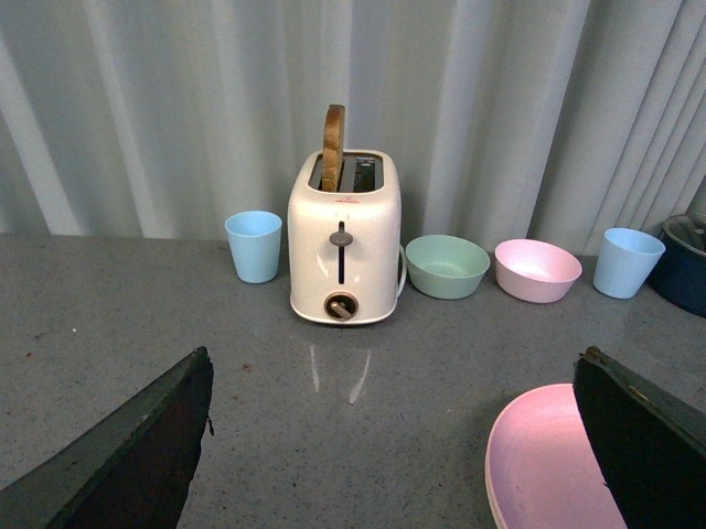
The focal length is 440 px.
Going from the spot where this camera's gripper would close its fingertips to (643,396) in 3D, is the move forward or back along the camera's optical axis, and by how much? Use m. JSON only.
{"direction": "back", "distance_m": 0.021}

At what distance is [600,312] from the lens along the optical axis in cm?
59.9

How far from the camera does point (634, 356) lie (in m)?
0.525

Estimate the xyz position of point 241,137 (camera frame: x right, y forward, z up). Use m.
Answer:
(-0.161, 0.635, 0.193)

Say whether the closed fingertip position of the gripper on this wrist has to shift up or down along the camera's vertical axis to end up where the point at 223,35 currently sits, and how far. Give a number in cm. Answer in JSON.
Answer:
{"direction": "up", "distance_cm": 32.1}

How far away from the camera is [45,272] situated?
64.6 centimetres

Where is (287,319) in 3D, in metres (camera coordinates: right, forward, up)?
(-0.084, 0.567, -0.062)

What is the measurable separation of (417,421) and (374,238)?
192 millimetres

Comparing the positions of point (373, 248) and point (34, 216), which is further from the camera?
point (34, 216)

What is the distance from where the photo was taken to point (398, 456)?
1.300ft

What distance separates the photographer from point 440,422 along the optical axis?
431 mm

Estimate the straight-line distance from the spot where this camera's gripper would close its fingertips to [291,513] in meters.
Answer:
0.307

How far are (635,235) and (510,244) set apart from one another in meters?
0.178

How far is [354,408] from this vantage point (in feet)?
1.453

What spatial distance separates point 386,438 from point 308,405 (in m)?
0.086

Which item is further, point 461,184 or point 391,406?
point 461,184

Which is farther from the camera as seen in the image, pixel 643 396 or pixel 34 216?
pixel 34 216

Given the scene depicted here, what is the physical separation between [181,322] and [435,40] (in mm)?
490

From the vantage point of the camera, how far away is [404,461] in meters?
0.392

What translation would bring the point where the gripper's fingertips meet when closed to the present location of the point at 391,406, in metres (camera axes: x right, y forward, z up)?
(0.030, 0.346, -0.116)

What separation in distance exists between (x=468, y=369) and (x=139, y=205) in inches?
22.16

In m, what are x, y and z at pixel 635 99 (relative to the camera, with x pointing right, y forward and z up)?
(0.377, 0.581, 0.228)

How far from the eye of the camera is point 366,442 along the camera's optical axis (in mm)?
408

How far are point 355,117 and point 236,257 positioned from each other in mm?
266

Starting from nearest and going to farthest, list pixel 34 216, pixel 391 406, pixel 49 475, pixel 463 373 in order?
pixel 49 475, pixel 391 406, pixel 463 373, pixel 34 216

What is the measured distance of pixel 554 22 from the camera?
1.752 feet

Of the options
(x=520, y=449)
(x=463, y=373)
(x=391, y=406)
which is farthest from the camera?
(x=463, y=373)
